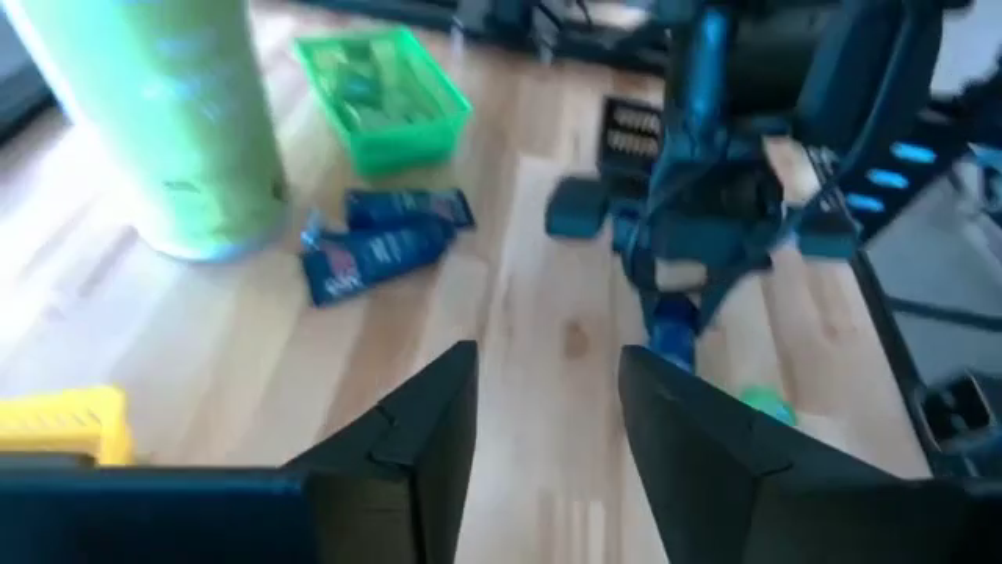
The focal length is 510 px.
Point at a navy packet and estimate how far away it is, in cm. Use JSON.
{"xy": [378, 209], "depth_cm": 39.3}
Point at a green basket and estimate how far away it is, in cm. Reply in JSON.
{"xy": [398, 110], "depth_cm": 44.9}
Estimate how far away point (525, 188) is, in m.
0.46
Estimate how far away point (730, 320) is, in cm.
40.1
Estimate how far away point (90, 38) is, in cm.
23.4
